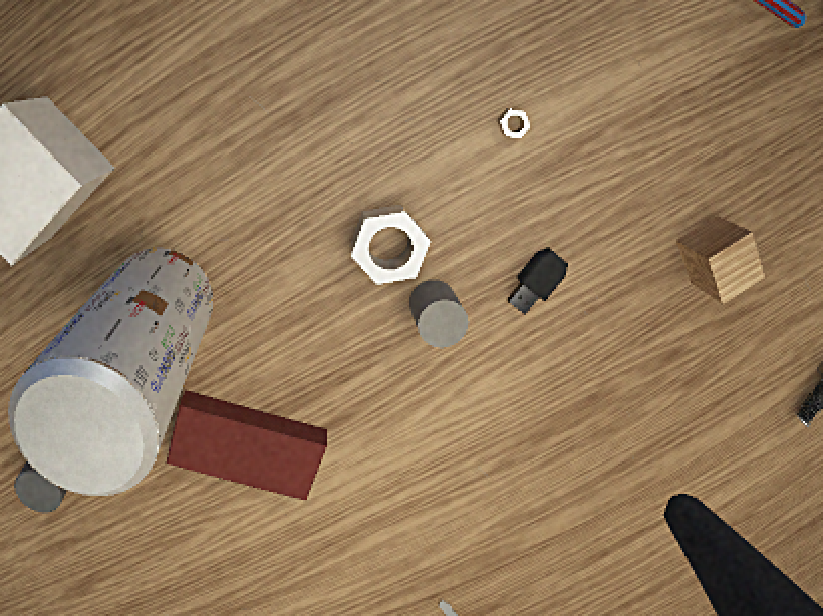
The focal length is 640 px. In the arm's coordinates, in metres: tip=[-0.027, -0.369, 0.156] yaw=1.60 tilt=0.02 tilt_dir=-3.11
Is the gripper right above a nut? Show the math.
Nut: pixel (388, 265)
Where the gripper would land: (317, 197)
Error right in the image ~ 0.034 m
Error up in the image ~ -0.031 m
Image right, in the arm's axes = (cos(yaw), sin(yaw)) = (cos(1.60), sin(1.60)) = (-0.029, 1.000)
Image up, in the arm's axes = (-sin(yaw), cos(yaw)) = (-1.000, -0.029)
Move = error right * image right + error up * image up = 0.034 * (-0.029, 1.000) + (-0.031) * (-1.000, -0.029) = (0.030, 0.035) m
Goal = tip + move = (-0.027, -0.369) + (0.030, 0.035) = (0.003, -0.334) m
Distance to move = sqrt(0.030**2 + 0.035**2) = 0.046 m
Lined up (within 0.02 m)? 0.046 >= 0.02, so no
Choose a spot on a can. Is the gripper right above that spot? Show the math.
Can: pixel (113, 376)
Where the gripper would land: (317, 197)
Error right in the image ~ -0.063 m
Error up in the image ~ -0.028 m
Image right, in the arm's axes = (cos(yaw), sin(yaw)) = (cos(1.60), sin(1.60)) = (-0.029, 1.000)
Image up, in the arm's axes = (-sin(yaw), cos(yaw)) = (-1.000, -0.029)
Move = error right * image right + error up * image up = -0.063 * (-0.029, 1.000) + (-0.028) * (-1.000, -0.029) = (0.030, -0.062) m
Goal = tip + move = (-0.027, -0.369) + (0.030, -0.062) = (0.003, -0.431) m
Distance to move = sqrt(0.030**2 + (-0.062)**2) = 0.069 m
Lined up (within 0.02 m)? 0.069 >= 0.02, so no
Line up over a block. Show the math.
Block: pixel (25, 177)
Where the gripper would land: (317, 197)
Error right in the image ~ -0.121 m
Error up in the image ~ 0.025 m
Image right, in the arm's axes = (cos(yaw), sin(yaw)) = (cos(1.60), sin(1.60)) = (-0.029, 1.000)
Image up, in the arm's axes = (-sin(yaw), cos(yaw)) = (-1.000, -0.029)
Move = error right * image right + error up * image up = -0.121 * (-0.029, 1.000) + 0.025 * (-1.000, -0.029) = (-0.021, -0.122) m
Goal = tip + move = (-0.027, -0.369) + (-0.021, -0.122) = (-0.048, -0.491) m
Distance to move = sqrt((-0.021)**2 + (-0.122)**2) = 0.124 m
Lined up before the move (within 0.02 m)? 0.124 >= 0.02, so no
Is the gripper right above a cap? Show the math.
Cap: pixel (438, 314)
Where the gripper would land: (317, 197)
Error right in the image ~ 0.056 m
Error up in the image ~ -0.048 m
Image right, in the arm's axes = (cos(yaw), sin(yaw)) = (cos(1.60), sin(1.60)) = (-0.029, 1.000)
Image up, in the arm's axes = (-sin(yaw), cos(yaw)) = (-1.000, -0.029)
Move = error right * image right + error up * image up = 0.056 * (-0.029, 1.000) + (-0.048) * (-1.000, -0.029) = (0.046, 0.057) m
Goal = tip + move = (-0.027, -0.369) + (0.046, 0.057) = (0.019, -0.312) m
Distance to move = sqrt(0.046**2 + 0.057**2) = 0.073 m
Lined up (within 0.02 m)? 0.073 >= 0.02, so no
